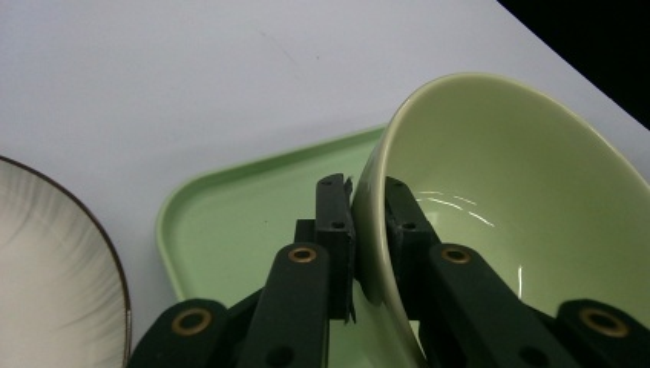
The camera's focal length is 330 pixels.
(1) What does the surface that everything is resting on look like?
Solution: A plain, whitish flat surface
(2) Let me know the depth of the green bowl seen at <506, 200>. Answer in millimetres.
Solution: approximately 145 mm
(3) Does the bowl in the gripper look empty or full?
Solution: Empty
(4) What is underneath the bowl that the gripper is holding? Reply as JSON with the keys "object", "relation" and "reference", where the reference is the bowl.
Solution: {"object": "green tray", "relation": "under", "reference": "bowl"}
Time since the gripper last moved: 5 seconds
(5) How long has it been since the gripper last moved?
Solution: 5 seconds
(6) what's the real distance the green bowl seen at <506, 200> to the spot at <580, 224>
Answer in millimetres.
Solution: approximately 27 mm
